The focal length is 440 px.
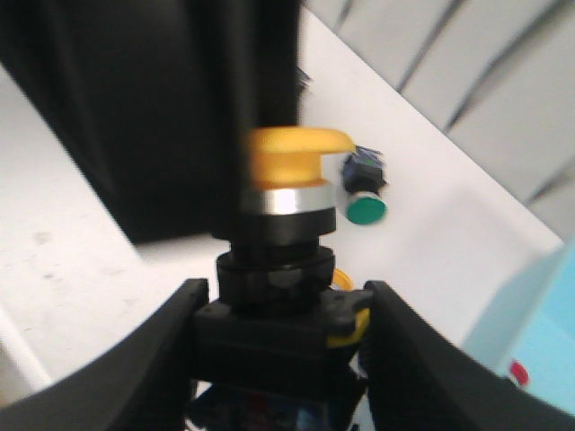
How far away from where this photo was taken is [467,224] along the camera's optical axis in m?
0.483

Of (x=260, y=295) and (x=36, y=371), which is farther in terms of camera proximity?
(x=36, y=371)

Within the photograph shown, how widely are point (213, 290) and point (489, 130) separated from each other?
0.359 meters

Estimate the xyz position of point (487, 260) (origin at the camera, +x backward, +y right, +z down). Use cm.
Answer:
(-46.4, 21.1, 5.8)

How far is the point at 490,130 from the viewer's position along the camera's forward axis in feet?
1.648

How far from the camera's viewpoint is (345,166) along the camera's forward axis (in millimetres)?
454

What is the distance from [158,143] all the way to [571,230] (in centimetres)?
55.1

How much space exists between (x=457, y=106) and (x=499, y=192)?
0.370 feet

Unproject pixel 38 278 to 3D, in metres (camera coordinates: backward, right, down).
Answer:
(-0.313, -0.173, 0.052)

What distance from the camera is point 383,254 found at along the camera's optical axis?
1.394 feet

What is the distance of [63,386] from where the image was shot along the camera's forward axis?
0.247ft

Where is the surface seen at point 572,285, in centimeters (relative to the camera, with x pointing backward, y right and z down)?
(-40.5, 26.2, 7.3)

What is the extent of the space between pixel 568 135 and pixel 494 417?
18.14 inches

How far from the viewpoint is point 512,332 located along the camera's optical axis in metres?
0.306

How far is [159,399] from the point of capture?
8.4 cm

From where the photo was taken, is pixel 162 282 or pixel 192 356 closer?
pixel 192 356

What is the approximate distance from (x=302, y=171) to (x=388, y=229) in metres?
0.354

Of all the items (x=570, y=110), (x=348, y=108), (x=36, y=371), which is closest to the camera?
(x=36, y=371)

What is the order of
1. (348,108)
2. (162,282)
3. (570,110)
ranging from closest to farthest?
(162,282) → (570,110) → (348,108)

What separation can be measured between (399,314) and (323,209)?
0.031 m

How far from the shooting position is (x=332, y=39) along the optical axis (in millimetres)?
586

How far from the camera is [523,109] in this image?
460 mm

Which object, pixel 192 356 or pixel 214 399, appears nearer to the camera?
pixel 214 399
